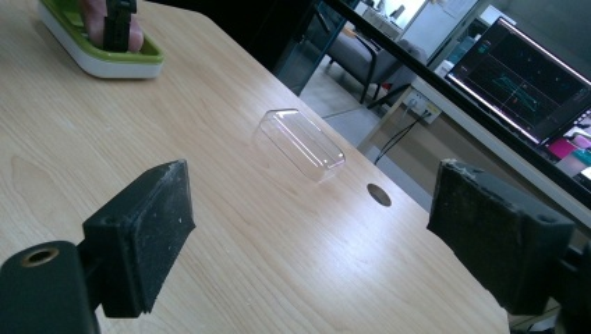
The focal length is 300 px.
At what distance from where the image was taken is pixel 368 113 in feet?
8.78

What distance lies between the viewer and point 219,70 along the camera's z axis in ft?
1.76

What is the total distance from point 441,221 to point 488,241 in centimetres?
1.9

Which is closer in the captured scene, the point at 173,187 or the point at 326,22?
the point at 173,187

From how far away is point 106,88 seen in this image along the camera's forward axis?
1.129ft

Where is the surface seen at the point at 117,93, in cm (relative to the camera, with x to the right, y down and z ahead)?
(-20.4, -8.6, 34.8)

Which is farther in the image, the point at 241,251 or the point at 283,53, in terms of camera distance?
the point at 283,53

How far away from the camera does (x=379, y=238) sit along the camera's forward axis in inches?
15.70

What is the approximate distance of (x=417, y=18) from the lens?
326.7cm

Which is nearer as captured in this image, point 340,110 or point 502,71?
point 502,71

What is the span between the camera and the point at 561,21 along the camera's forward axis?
2858mm

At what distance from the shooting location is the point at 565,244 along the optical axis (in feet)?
0.21

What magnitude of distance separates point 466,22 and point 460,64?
2.11m

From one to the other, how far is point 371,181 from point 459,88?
47.22 inches

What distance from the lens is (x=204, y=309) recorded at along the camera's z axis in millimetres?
218

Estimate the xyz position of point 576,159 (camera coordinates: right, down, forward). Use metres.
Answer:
(1.089, -0.033, 1.159)

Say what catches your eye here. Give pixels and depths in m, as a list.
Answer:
- monitor (530,84): 1.306 m

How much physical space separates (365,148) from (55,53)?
4.215 ft
